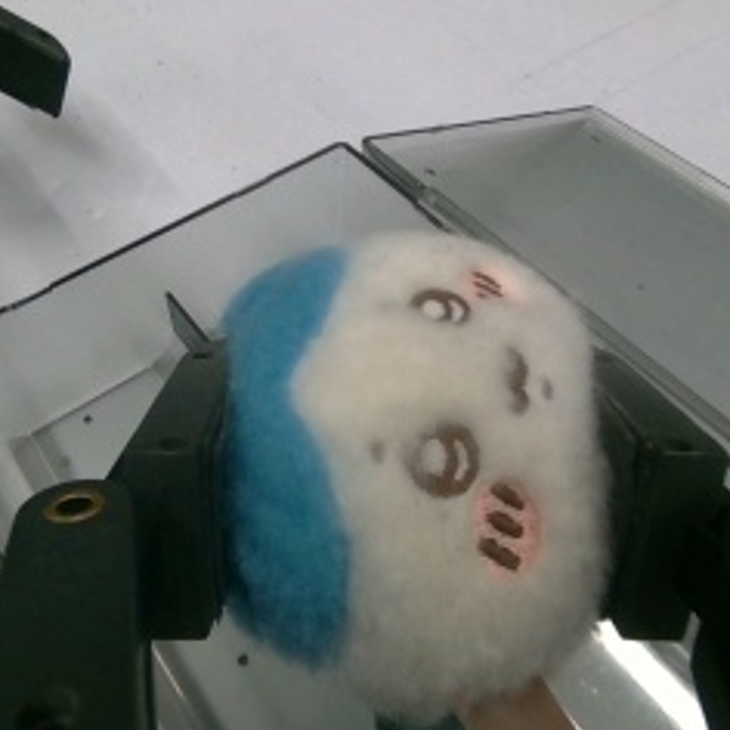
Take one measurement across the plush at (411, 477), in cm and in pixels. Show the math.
True size: about 4.6 cm
Edges: (226, 485), (603, 470)
Apparent size = sqrt((603 - 226)^2 + (485 - 470)^2) = 377 px
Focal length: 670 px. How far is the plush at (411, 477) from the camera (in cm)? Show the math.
Depth = focal length * true size / apparent size = 670 * 4.6 / 377 = 8.2 cm
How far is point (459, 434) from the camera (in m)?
0.078
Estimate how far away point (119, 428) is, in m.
0.183
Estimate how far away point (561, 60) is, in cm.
28.4
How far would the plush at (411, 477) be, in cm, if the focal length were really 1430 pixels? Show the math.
Depth = focal length * true size / apparent size = 1430 * 4.6 / 377 = 17.4 cm
